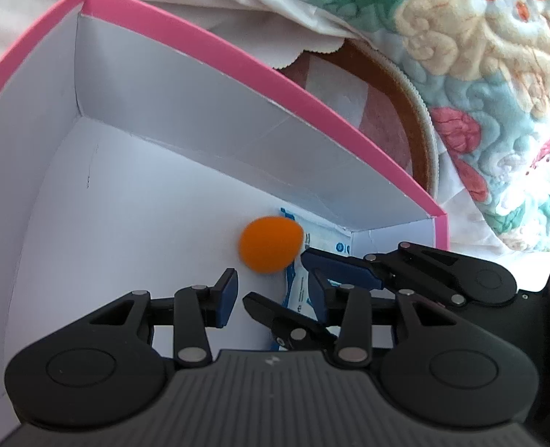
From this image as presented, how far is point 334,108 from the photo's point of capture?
9.05 inches

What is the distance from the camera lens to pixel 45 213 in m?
0.124

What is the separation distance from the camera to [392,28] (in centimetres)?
11.3

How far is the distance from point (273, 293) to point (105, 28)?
20.4cm

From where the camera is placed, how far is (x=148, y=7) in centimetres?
7.3

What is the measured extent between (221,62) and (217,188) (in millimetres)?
109

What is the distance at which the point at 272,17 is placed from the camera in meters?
0.151

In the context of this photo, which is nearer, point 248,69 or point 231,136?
point 248,69

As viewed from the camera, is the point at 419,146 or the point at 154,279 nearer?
the point at 154,279

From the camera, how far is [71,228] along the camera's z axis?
5.29 inches

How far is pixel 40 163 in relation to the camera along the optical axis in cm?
11.0

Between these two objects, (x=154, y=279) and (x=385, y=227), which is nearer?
(x=154, y=279)

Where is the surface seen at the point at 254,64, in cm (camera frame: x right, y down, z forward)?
(-0.8, -6.7, 10.1)

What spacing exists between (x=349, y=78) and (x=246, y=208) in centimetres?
13.7

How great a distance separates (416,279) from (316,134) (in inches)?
3.76

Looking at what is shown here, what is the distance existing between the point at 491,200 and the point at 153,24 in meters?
0.269

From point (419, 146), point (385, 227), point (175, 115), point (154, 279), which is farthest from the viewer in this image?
point (385, 227)

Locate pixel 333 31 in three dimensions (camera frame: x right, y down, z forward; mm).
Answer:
(38, -122, 141)

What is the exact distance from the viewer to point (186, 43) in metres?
0.091

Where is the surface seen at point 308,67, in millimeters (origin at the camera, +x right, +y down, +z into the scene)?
(31, -142, 220)

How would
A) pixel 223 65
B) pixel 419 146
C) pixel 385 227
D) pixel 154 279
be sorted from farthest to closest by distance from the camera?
pixel 385 227 > pixel 419 146 > pixel 154 279 > pixel 223 65

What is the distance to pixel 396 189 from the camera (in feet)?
0.585

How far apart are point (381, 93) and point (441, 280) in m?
0.142
